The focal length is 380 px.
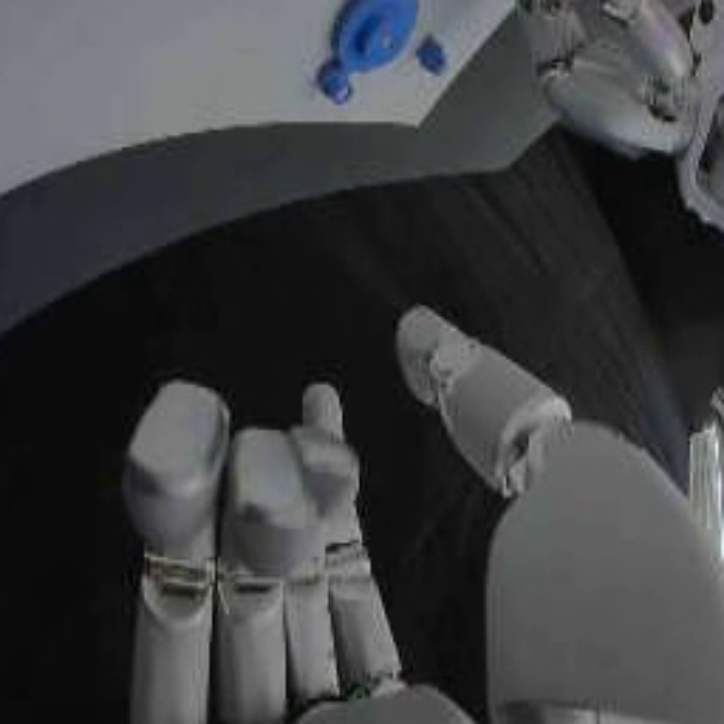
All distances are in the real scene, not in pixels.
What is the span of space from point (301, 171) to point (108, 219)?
17.8 centimetres

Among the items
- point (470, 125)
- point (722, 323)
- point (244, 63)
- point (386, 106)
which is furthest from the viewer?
point (722, 323)

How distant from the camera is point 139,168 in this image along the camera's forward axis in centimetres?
21.0

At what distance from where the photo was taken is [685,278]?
2.310m

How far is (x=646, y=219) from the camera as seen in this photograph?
2.417 meters

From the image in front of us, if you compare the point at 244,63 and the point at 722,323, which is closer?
the point at 244,63

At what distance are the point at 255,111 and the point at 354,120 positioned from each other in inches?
4.31

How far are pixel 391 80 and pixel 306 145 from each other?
8.3cm

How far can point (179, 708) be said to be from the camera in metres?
0.065

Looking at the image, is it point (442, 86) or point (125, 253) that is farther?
point (442, 86)

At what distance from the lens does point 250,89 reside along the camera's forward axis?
8.63 inches

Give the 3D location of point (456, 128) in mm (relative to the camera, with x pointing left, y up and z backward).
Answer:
(-118, 254, -477)

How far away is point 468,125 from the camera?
48.7 cm

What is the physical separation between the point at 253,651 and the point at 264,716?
0.047 ft

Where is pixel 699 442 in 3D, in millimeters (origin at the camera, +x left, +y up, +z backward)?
(-2669, -366, -2252)

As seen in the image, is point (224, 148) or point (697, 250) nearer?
point (224, 148)

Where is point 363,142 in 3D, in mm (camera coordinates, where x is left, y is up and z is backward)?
(1, 179, -374)

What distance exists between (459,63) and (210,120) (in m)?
0.241

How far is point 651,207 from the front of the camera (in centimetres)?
237.9

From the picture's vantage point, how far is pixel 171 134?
20.4cm

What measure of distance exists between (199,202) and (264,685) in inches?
11.06

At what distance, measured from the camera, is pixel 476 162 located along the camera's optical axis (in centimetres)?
64.9

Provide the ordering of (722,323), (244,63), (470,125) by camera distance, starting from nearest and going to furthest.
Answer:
(244,63)
(470,125)
(722,323)
